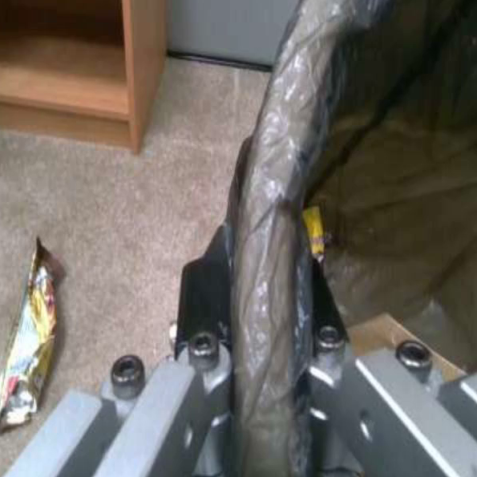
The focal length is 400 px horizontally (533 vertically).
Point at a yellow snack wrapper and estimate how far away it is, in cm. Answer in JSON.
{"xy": [26, 339], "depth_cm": 54.6}
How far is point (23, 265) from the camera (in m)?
0.625
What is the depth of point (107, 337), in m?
0.561
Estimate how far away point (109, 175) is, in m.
0.764
